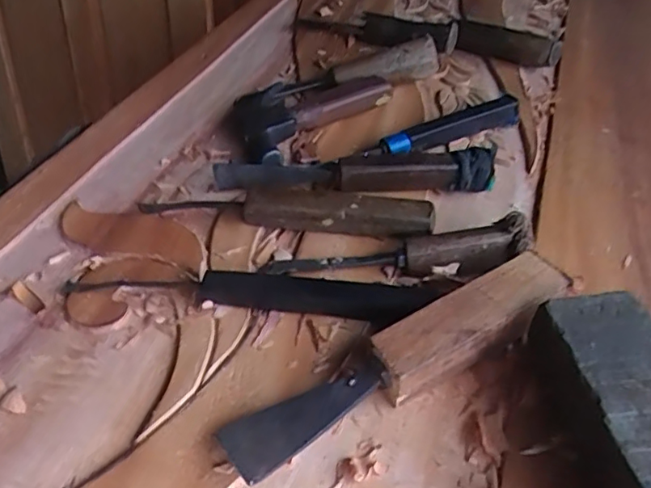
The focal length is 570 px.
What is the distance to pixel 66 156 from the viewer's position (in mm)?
490

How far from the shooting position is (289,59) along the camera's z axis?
0.633m

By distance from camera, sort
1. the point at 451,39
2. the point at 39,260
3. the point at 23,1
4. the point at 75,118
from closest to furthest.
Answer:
1. the point at 39,260
2. the point at 451,39
3. the point at 23,1
4. the point at 75,118

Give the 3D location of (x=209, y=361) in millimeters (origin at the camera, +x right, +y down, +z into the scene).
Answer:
(-70, 70, 342)

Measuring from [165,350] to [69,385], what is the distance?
5.7 centimetres

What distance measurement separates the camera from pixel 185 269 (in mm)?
397

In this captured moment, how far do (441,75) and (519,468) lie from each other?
1.385 ft

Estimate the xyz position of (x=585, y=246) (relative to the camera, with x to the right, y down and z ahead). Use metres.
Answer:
(0.190, 0.001, 0.416)

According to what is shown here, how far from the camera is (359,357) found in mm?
345

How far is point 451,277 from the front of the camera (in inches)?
14.53

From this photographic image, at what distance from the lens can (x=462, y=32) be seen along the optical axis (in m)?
0.628

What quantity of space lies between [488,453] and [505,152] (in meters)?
0.279

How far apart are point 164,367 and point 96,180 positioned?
206 millimetres

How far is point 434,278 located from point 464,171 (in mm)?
111

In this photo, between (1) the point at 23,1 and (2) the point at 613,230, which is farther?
(1) the point at 23,1

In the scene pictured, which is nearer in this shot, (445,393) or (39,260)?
(445,393)

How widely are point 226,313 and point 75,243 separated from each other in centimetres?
13.6

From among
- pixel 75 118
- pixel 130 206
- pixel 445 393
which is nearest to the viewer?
pixel 445 393

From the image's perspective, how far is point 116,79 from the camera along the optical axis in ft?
5.068

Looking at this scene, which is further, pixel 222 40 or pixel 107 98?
pixel 107 98

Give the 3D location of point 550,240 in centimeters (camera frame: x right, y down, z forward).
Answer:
(16.7, -0.3, 42.4)

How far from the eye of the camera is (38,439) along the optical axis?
12.25 inches

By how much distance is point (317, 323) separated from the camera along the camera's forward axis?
36.0cm
